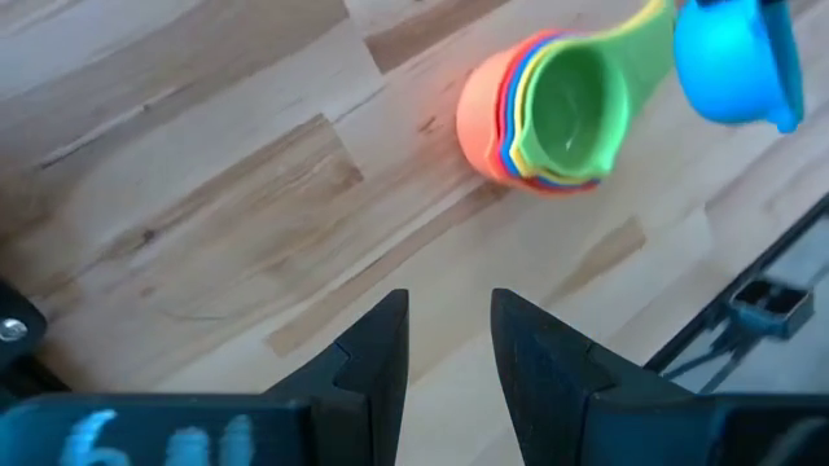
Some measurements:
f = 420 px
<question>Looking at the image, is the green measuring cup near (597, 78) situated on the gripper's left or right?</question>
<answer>right</answer>
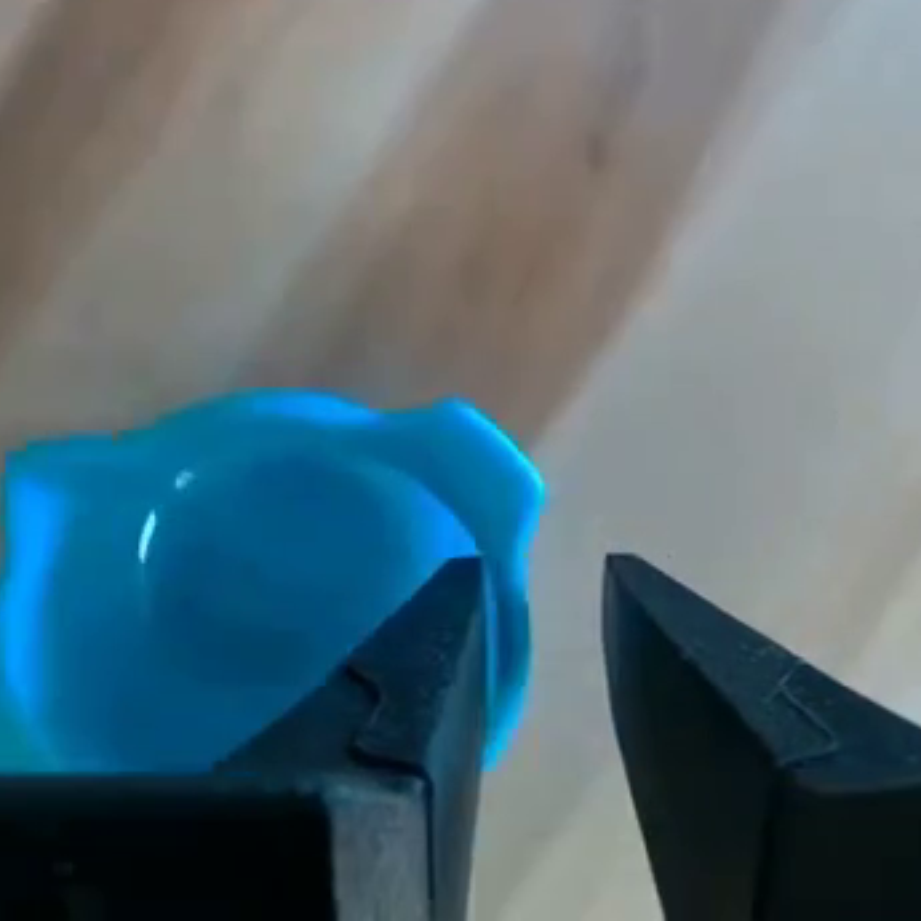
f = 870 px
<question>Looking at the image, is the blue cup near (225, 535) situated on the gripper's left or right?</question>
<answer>left</answer>
